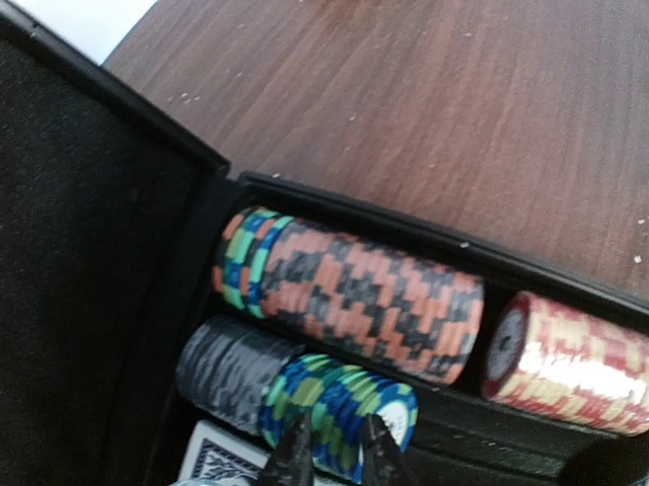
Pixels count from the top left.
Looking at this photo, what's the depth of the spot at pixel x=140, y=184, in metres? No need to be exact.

Around 0.11 metres.

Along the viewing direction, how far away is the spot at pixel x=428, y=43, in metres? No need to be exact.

Close to 0.17 metres.

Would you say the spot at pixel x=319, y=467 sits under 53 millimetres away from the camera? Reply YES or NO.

NO

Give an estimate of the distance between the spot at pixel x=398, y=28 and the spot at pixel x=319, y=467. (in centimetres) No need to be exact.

Best guess: 23 centimetres.

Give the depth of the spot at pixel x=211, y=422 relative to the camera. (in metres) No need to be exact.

Looks like 0.12 metres.

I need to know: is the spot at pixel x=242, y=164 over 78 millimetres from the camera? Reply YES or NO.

YES

